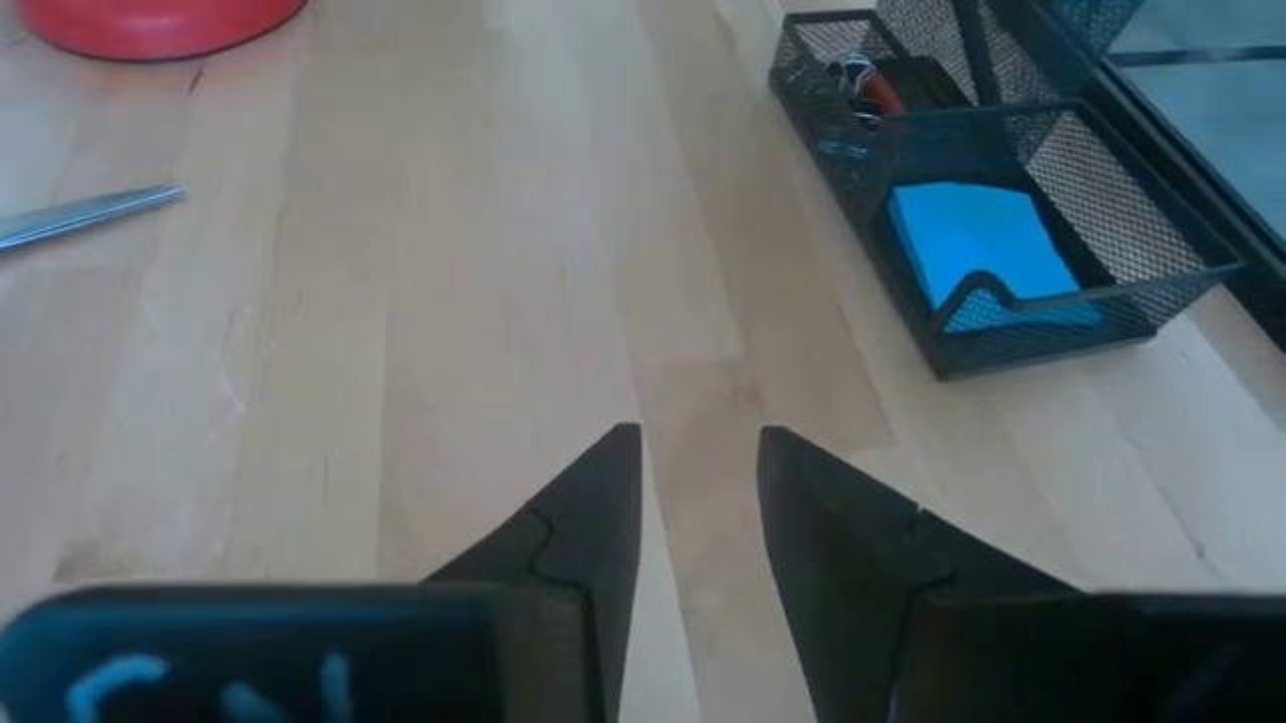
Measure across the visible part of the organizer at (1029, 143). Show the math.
Physical span ≈ 11.7 cm
Opposite edges: (863, 238), (1087, 108)
Span in pixels = √((1087 − 863)² + (238 − 108)²) = 259 px
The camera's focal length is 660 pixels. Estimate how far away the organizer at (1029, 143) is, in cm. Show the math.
Distance = focal length × physical span / span in pixels = 660 × 11.7 / 259 = 29.8 cm
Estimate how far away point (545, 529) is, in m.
0.069
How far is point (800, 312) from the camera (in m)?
0.279
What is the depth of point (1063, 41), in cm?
26.8
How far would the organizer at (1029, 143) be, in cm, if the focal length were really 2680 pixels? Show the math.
Distance = focal length × physical span / span in pixels = 2680 × 11.7 / 259 = 121.1 cm
